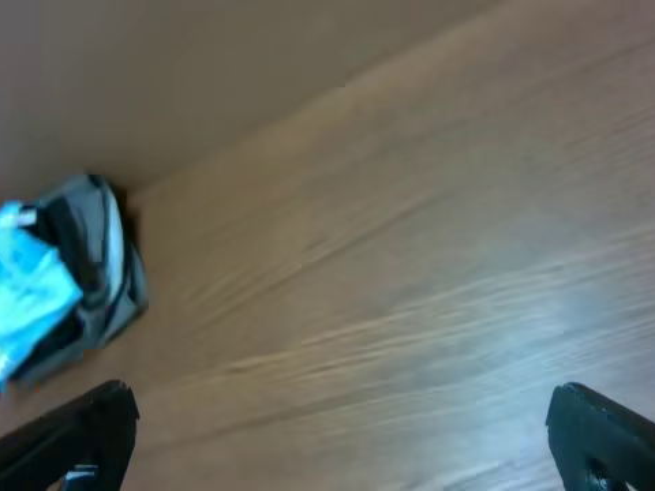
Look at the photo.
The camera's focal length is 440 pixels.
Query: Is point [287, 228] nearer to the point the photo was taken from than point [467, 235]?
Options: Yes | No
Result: No
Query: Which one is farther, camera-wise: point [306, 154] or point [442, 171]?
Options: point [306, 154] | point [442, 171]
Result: point [306, 154]
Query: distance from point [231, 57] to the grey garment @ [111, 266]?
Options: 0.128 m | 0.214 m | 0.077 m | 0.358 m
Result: 0.358 m
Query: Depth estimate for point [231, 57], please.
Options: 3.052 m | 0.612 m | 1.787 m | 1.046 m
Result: 0.612 m
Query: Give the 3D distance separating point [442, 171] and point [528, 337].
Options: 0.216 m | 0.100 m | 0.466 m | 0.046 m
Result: 0.216 m
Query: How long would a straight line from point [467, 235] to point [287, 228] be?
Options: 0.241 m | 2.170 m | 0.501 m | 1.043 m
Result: 0.241 m
